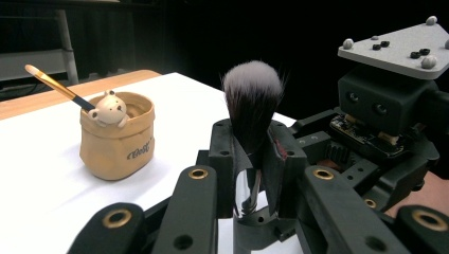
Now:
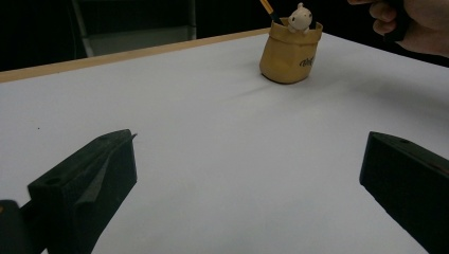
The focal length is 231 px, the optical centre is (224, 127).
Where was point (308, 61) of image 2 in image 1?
[140, 150]
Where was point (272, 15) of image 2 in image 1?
[77, 100]
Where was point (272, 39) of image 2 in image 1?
[85, 131]
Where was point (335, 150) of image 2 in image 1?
out of view
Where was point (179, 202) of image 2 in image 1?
out of view
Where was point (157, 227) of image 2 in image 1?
out of view
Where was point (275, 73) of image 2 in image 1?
[98, 171]
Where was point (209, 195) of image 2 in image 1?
out of view
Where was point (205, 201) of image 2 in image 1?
out of view
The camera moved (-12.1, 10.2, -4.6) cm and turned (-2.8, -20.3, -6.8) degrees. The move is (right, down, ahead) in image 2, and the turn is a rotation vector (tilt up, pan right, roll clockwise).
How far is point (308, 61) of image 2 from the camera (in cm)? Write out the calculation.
Match in image 1: (140, 150)
Lens distortion: small
Without the rotation = (140, 150) rotated by (2.8, 20.3, 6.8) degrees = (224, 133)
Shift in x = 224 - 308 = -84 px
Pixels from centre = 224 - 224 = 0 px
Depth = (focal length * move right - pixels from centre * move ahead) / shift = (231 * (-12.1) - 0 * (-4.6)) / (-84) = (-2795.1 - 0) / (-84) = -2795.1 / (-84) = 33.3 cm
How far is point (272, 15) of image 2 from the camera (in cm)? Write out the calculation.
Match in image 1: (77, 100)
Lens distortion: small
Without the rotation = (77, 100) rotated by (2.8, 20.3, 6.8) degrees = (177, 82)
Shift in x = 177 - 272 = -95 px
Pixels from centre = 177 - 224 = -47 px
Depth = (focal length * move right - pixels from centre * move ahead) / shift = (231 * (-12.1) - (-47) * (-4.6)) / (-95) = (-2795.1 - 216.2) / (-95) = -3011.3 / (-95) = 31.7 cm
